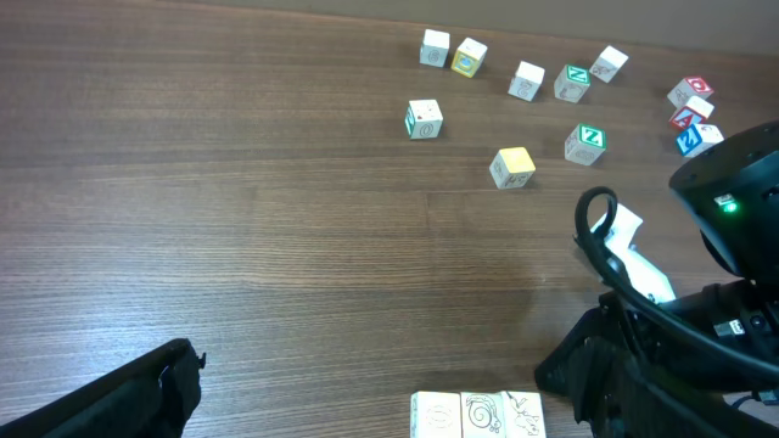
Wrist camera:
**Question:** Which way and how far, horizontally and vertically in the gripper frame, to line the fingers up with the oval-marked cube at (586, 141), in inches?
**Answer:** Right: 8.3 inches, down: 1.5 inches

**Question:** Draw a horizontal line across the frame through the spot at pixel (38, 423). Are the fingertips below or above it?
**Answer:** Above

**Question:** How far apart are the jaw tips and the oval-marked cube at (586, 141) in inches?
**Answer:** Approx. 16.1 inches

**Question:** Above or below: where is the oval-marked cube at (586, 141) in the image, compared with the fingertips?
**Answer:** Above

